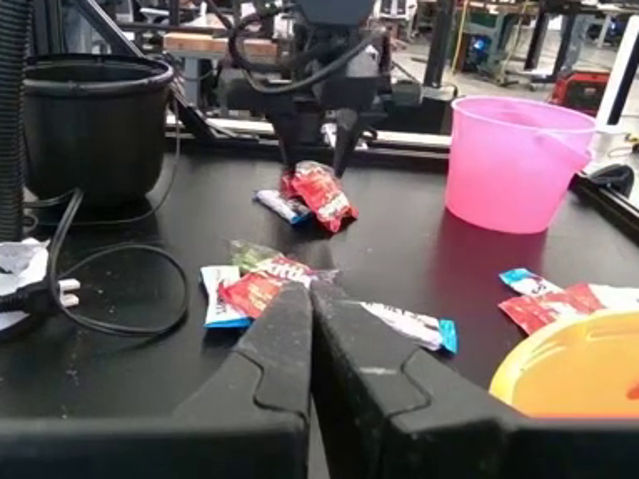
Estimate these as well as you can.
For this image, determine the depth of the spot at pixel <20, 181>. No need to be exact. about 14 inches
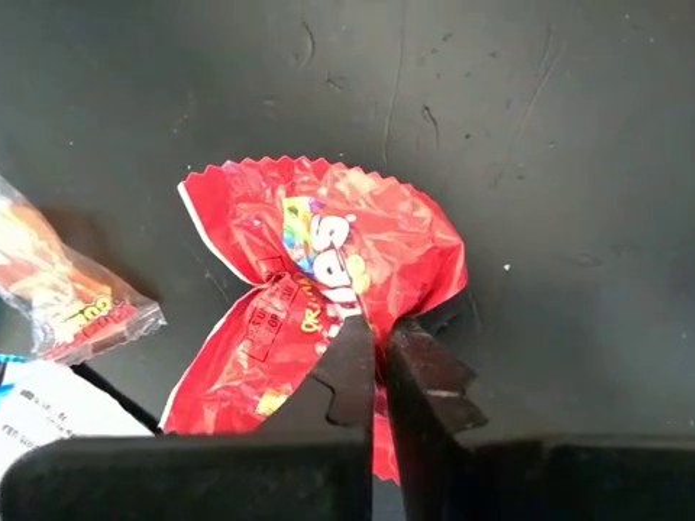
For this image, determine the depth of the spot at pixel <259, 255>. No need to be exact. about 4 inches
